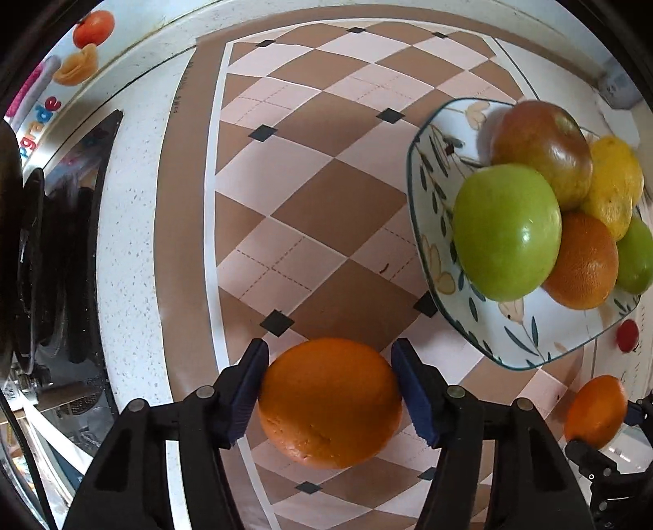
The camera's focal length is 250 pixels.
- the floral plate @ (433, 253) depth from viewpoint (cm): 10.4
- spatial distance the spot at (376, 335) to the floral plate @ (433, 253) (cm): 5.3
- distance from camera to the spot at (491, 246) (cm): 7.9
- the spot at (202, 278) camera range (cm): 13.8
- 3D distance between the spot at (474, 243) and the spot at (202, 278) (cm): 14.4
